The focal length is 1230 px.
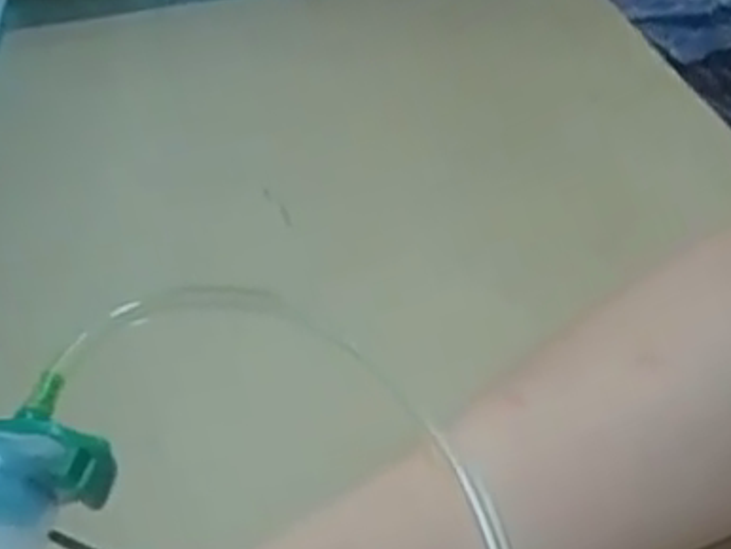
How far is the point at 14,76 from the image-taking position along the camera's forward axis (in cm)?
74.2

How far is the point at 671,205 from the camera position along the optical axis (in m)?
0.66

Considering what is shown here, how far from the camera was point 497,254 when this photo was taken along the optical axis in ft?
2.12

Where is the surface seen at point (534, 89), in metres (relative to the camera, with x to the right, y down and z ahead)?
(0.089, -0.097, 0.643)

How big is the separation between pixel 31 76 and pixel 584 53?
32.6 cm

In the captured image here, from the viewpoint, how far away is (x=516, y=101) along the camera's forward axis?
2.094 ft

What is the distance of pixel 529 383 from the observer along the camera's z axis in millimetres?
362

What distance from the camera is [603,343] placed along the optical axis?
1.222ft

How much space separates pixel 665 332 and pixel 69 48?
1.580ft

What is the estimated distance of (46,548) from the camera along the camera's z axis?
29.8 centimetres

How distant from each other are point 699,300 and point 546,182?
0.837ft

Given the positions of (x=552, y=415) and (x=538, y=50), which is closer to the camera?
(x=552, y=415)

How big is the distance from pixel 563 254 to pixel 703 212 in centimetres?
8.3

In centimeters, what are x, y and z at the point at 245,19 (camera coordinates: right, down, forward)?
(-7.4, -15.7, 76.9)

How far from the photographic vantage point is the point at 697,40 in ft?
3.21

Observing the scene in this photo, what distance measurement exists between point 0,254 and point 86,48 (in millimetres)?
151

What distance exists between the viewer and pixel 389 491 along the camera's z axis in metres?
0.33

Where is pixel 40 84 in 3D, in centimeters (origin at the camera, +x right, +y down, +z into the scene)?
(-19.2, -11.3, 74.5)
